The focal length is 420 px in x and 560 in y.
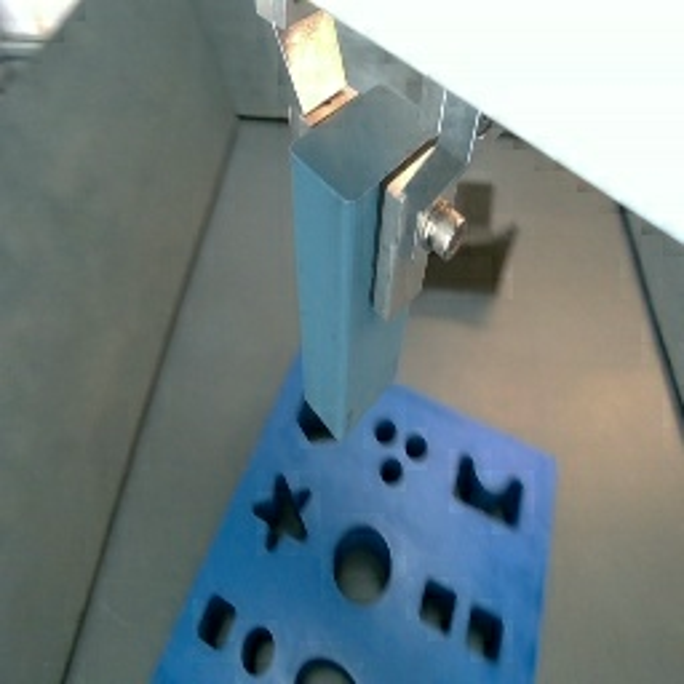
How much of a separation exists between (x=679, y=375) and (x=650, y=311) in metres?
0.068

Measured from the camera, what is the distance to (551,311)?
1.510ft

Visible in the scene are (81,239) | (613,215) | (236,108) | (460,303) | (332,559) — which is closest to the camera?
(332,559)

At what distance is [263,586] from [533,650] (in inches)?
7.23

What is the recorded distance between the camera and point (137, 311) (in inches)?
17.19

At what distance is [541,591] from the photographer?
28.8cm

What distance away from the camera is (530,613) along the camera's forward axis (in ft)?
0.926

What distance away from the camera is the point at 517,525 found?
1.021 ft

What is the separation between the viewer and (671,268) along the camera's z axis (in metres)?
0.465

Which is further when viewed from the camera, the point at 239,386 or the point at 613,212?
the point at 613,212

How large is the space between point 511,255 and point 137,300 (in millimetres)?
426

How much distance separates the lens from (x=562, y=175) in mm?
563

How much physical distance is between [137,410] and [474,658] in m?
0.339

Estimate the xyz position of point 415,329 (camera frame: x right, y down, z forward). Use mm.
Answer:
(88, -12, 454)

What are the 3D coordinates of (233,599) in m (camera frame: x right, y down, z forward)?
(-0.070, 0.134, 0.291)

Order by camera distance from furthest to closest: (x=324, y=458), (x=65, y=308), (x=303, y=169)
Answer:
(x=65, y=308)
(x=324, y=458)
(x=303, y=169)

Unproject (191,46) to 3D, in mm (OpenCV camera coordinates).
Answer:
(-196, -307, 568)

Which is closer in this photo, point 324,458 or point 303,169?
point 303,169

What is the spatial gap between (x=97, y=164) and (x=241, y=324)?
0.614 feet

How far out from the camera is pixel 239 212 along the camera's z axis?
551 millimetres

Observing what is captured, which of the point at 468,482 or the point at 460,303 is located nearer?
the point at 468,482

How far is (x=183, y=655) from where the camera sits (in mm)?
276

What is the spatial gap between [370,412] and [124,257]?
0.927ft
